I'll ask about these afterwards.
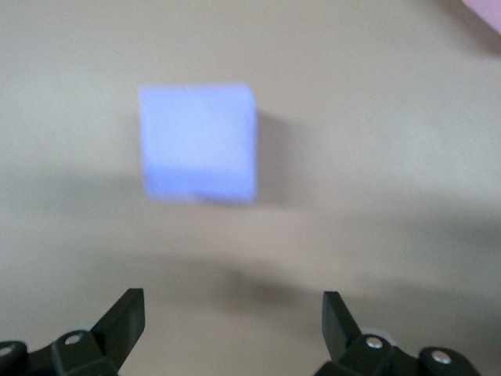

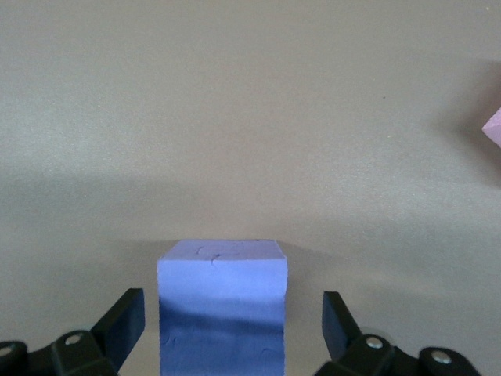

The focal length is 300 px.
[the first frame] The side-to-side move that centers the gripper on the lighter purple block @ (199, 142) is 19 millimetres to the left.
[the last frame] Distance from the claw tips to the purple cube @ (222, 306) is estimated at 24 millimetres.
